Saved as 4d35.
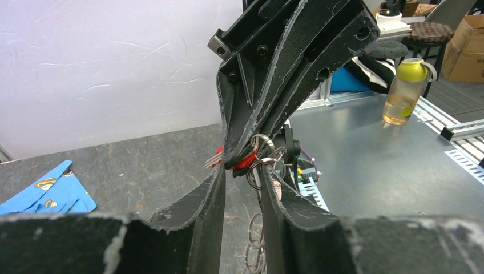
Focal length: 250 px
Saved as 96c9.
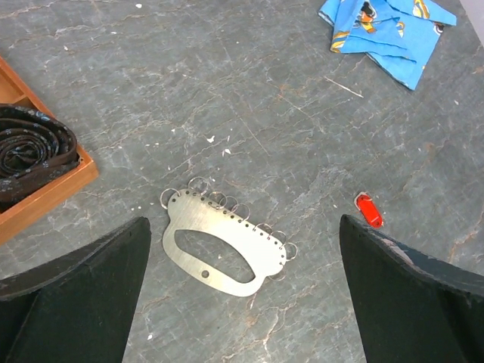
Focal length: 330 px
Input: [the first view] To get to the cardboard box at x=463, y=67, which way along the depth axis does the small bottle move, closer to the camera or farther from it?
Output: farther
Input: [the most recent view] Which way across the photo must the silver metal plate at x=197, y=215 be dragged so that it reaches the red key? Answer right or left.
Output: right
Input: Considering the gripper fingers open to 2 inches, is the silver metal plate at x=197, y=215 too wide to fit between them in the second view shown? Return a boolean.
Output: True
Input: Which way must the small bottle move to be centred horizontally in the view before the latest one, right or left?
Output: left
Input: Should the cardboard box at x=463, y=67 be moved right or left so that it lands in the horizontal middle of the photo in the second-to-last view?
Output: left
